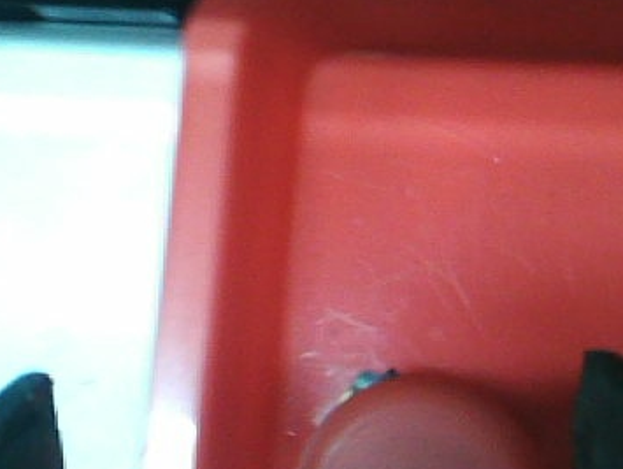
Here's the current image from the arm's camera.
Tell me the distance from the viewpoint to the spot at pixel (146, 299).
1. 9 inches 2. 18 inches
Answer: 1
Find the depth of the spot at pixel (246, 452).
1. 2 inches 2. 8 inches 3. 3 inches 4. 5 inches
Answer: 2
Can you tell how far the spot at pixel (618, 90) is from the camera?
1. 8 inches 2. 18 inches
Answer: 1
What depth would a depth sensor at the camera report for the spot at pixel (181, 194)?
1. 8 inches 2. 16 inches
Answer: 1
